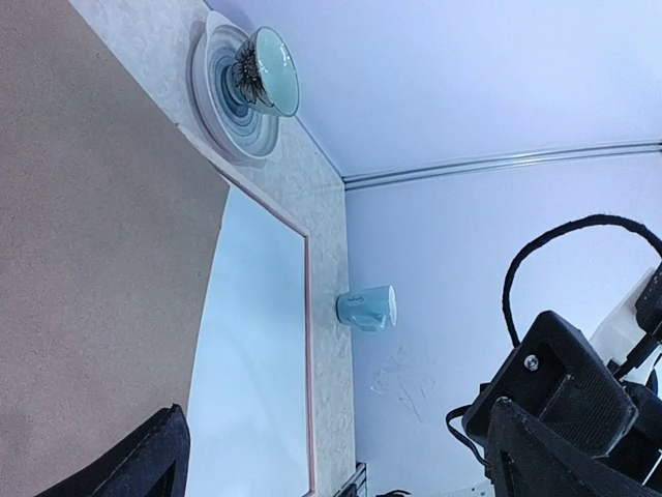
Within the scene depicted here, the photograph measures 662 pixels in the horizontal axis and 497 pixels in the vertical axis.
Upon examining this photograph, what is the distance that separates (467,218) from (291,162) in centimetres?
49.4

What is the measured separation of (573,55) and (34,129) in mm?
742

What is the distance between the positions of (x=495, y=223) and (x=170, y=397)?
2.686ft

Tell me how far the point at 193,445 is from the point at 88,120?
288 mm

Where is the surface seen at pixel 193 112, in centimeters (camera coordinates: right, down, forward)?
(-15.0, -14.8, 35.9)

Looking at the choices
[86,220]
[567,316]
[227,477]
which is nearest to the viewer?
[86,220]

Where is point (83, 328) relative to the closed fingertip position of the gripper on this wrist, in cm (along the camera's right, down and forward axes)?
(-17.1, 0.4, 11.2)

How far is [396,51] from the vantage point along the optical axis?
52.5 centimetres

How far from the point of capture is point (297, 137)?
65.7 centimetres

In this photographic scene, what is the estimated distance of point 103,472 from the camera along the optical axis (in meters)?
0.057

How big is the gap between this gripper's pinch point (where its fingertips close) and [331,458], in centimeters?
61.7

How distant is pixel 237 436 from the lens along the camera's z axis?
35.0 centimetres

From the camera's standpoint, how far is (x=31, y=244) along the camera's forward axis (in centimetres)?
17.4

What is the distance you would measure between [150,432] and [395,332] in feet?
2.715

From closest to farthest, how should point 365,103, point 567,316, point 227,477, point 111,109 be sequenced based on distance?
point 111,109 → point 227,477 → point 365,103 → point 567,316

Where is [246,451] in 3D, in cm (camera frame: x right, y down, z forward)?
(-9.6, 22.7, 36.0)

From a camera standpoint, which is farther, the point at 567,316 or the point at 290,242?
the point at 567,316

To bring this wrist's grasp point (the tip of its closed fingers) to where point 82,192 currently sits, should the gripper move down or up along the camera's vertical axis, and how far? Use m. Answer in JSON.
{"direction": "up", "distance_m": 0.092}

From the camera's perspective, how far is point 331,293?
733mm

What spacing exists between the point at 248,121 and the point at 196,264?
8.69 inches

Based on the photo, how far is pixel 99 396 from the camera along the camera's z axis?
0.206m

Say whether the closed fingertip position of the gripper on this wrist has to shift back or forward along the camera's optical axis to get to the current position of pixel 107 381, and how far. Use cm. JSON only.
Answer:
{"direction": "forward", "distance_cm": 12.2}

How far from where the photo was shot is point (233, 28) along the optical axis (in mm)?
398

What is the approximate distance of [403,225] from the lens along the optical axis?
933mm

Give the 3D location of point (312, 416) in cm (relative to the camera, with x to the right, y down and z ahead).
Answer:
(-3.1, 26.9, 54.6)

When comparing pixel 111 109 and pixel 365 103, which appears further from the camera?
pixel 365 103
